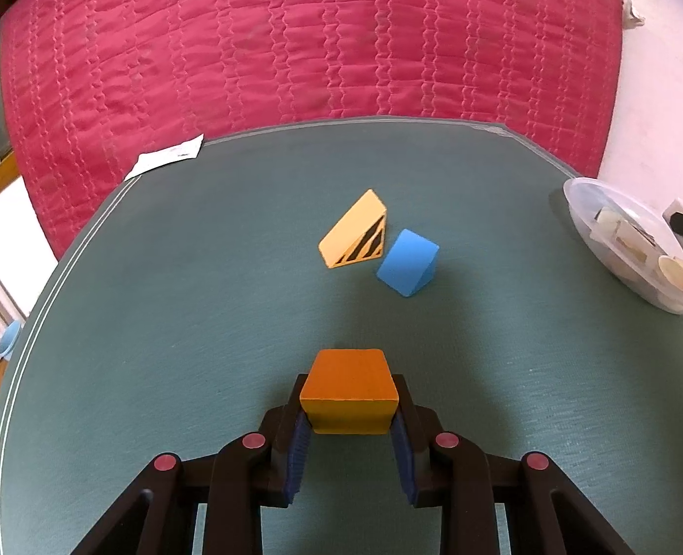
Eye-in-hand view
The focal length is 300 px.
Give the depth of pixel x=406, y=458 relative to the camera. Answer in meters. 0.071m
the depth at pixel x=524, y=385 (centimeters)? 13.8cm
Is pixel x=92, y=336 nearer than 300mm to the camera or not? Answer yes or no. yes
